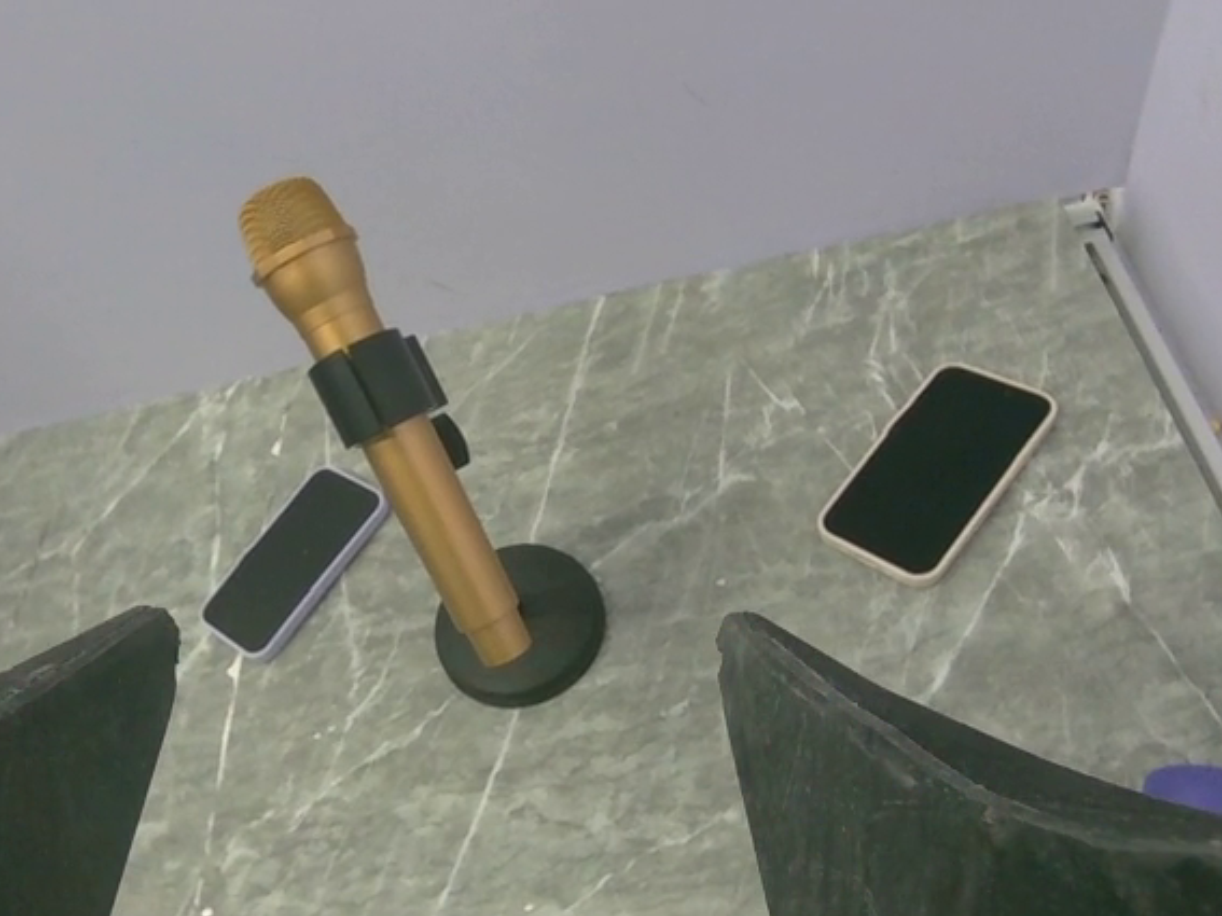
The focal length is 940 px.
[INFO] the phone at pixel (908, 507) range from camera: 54.7 cm
[INFO] the phone at pixel (908, 507) span across: 7.7 cm
